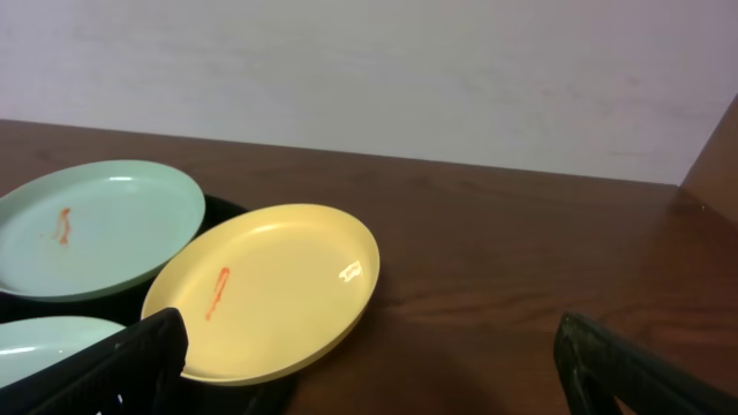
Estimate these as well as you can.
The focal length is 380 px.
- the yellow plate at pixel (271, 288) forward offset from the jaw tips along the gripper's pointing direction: 7.4 in.
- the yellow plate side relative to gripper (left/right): Left.
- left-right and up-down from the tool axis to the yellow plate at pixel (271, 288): Left: 3.2 in, down: 4.9 in.
